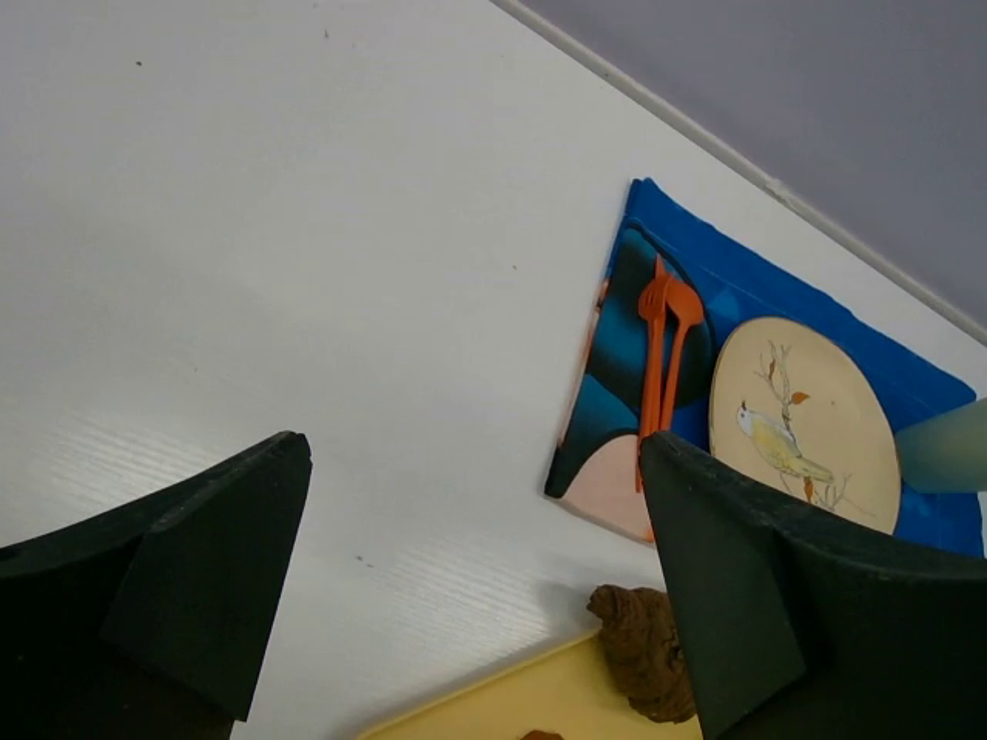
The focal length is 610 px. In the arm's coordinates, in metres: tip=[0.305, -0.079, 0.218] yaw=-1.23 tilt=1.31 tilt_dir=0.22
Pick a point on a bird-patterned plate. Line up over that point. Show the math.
Bird-patterned plate: at (796, 417)
Spot straight below the gripper: (329, 544)
Error right in the image ≈ 0.355 m
Error up in the image ≈ 0.114 m
Image right, in the arm's axes = (cos(yaw), sin(yaw)) = (cos(-1.23), sin(-1.23)) = (0.334, -0.942)
Image up, in the arm's axes = (-sin(yaw), cos(yaw)) = (0.942, 0.334)
Move = error right × image right + error up × image up = 0.355 × (0.334, -0.942) + 0.114 × (0.942, 0.334) = (0.226, -0.296) m
Goal = tip + move = (0.305, -0.079) + (0.226, -0.296) = (0.531, -0.375) m
Length of the move = √(0.226² + (-0.296)²) = 0.372 m
Lined up to begin with (within 0.02 m)? 0.372 ≥ 0.02, so no
